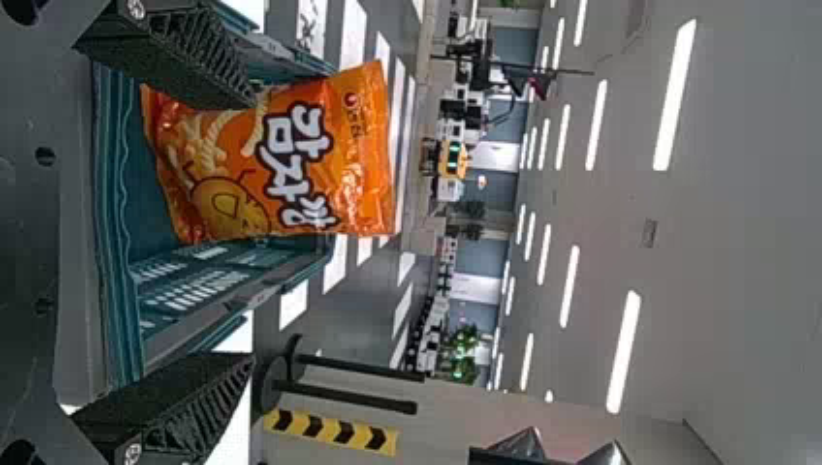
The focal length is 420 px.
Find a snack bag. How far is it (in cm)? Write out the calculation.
Location: (276, 169)
Edges: (158, 170), (386, 147)
Span in the image = √((386 − 158)² + (170 − 147)²) = 229 px
Real span ≈ 21.6 cm
Distance = focal length × real span ÷ span in the image = 420 × 21.6 ÷ 229 = 39.6 cm
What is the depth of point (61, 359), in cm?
18.2
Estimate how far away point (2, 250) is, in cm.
10.7
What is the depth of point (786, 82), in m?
2.330
